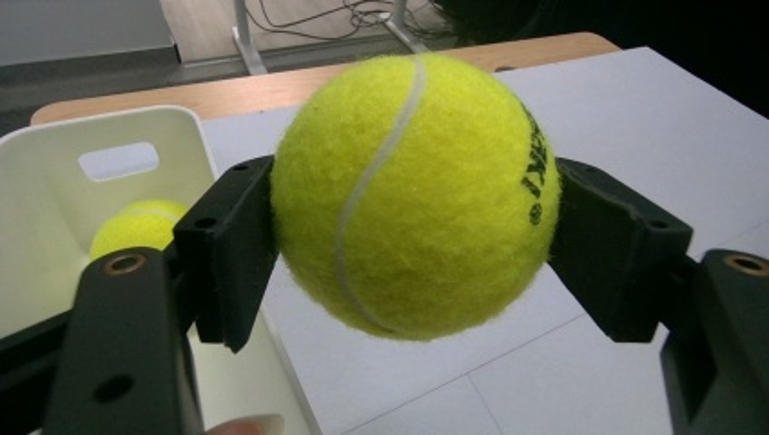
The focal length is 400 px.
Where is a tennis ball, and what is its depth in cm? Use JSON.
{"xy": [414, 180], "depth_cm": 7.7}
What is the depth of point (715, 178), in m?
0.411
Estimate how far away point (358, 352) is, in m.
0.247
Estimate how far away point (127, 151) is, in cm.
33.4
